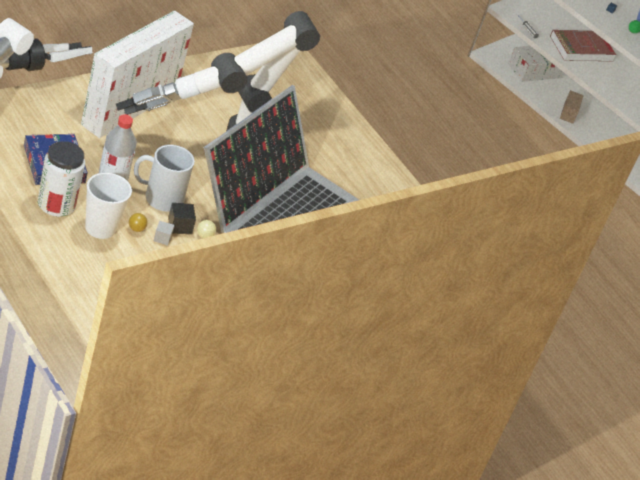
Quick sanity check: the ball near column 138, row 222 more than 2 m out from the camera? yes
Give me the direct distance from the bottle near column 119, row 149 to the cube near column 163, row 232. 0.19 m
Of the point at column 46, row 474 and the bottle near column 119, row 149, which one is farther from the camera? the bottle near column 119, row 149
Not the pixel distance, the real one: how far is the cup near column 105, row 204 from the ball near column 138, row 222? 0.12 m
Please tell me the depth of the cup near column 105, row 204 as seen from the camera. 3.38 m
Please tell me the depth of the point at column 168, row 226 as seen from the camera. 3.50 m
